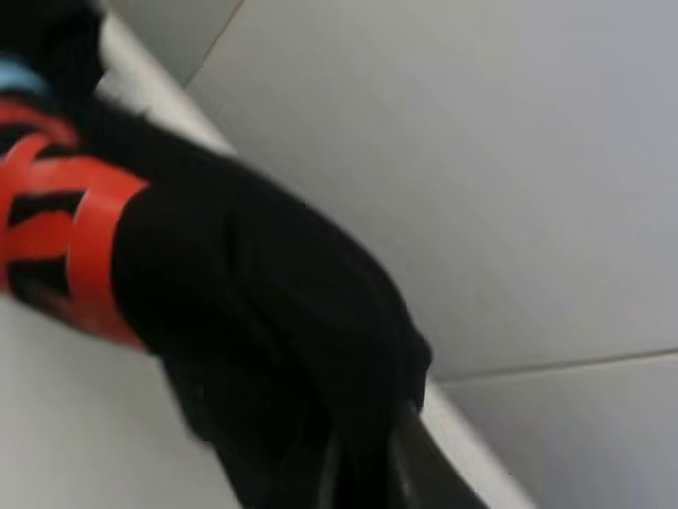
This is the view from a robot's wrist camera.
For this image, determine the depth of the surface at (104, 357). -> ~37.4 cm
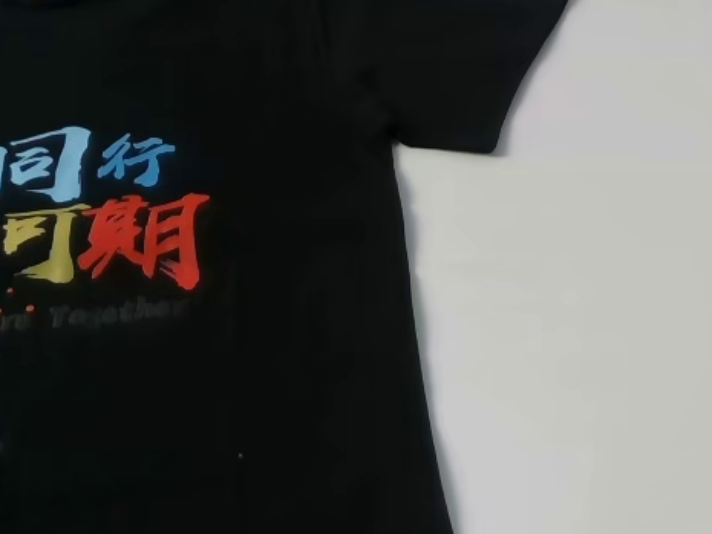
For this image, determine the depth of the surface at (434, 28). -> ~59.4 cm
